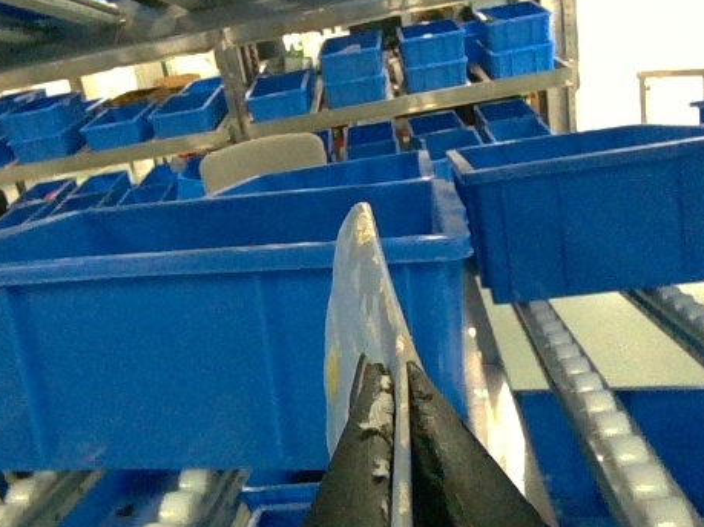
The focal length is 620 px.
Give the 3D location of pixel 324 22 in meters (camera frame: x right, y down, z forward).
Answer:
(-0.050, -0.445, 1.118)

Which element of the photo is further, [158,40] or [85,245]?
[158,40]

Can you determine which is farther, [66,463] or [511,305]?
[511,305]

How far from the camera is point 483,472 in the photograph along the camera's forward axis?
2.90 inches

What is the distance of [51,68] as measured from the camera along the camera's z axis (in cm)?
112.0

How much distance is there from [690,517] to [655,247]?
1.301ft

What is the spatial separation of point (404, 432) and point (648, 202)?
0.70 m

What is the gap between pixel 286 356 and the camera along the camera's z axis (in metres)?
0.42

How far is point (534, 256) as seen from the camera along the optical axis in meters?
0.74

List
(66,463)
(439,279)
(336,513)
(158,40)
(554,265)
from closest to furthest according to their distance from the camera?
(336,513) < (439,279) < (66,463) < (554,265) < (158,40)

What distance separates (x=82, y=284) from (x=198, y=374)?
0.339 ft

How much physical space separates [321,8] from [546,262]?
60.1 cm

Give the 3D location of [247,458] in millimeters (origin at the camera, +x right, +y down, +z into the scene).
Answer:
(-73, 138, 436)

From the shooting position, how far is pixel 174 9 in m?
1.07

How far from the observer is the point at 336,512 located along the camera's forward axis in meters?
0.07

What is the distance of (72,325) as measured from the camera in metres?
0.44

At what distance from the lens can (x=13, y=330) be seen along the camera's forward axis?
442 mm
